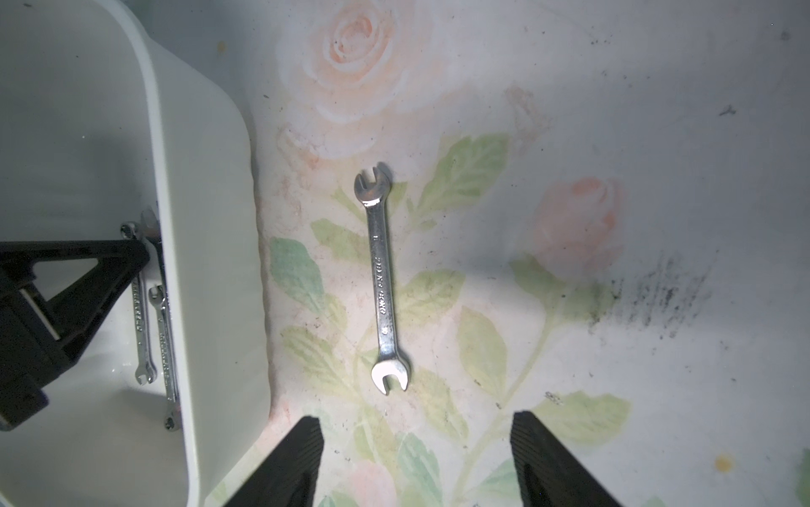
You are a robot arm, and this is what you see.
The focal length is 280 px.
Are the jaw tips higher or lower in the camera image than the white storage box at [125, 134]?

lower

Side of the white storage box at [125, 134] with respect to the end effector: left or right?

left

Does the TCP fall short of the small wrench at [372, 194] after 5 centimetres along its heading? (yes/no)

yes

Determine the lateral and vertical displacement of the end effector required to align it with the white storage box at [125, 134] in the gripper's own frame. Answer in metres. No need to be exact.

0.20 metres left / 0.07 metres up

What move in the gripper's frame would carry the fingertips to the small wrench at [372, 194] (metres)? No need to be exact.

0.02 metres left / 0.05 metres up / 0.09 metres forward

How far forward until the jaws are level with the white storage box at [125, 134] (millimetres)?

151 millimetres

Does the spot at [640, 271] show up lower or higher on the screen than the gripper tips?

higher

